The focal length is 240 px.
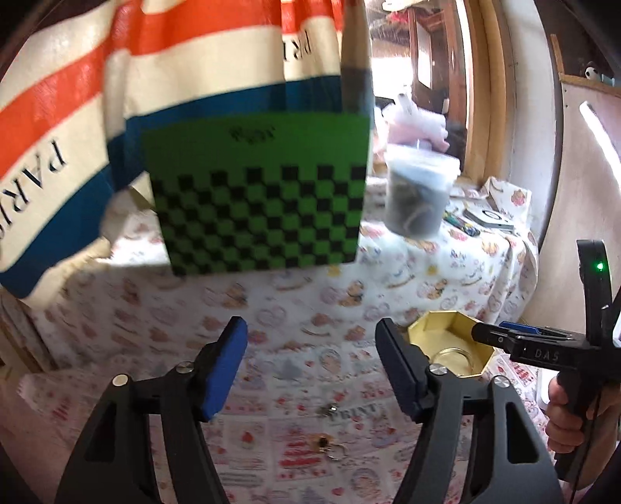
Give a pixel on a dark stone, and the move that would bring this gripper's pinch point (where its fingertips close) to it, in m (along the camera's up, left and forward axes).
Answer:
[325, 443], offset (-0.151, -0.016, 0.056)

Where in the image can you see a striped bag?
[77, 97]

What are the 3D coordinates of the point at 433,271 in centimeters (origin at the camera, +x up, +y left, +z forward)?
(-1.6, -15.9, 27.5)

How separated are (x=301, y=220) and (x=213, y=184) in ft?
0.246

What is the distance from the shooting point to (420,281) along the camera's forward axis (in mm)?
284

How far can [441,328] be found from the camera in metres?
0.313

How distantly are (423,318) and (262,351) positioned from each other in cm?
22.4

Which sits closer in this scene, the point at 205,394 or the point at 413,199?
the point at 205,394

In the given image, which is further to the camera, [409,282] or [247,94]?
[409,282]

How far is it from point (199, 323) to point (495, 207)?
21.49 inches

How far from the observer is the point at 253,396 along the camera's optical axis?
23.2 centimetres

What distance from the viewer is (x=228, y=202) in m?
0.170

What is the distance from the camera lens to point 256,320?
0.876 feet

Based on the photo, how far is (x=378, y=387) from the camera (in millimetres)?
245

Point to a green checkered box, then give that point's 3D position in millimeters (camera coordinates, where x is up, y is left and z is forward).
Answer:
(256,194), at (48, 39, 170)

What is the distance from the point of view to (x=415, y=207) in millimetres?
250

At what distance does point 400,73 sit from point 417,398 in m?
1.017

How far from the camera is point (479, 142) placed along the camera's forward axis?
35.4 cm

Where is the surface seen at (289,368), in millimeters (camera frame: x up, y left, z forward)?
(-135, 24, 271)

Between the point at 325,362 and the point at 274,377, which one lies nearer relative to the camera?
the point at 274,377
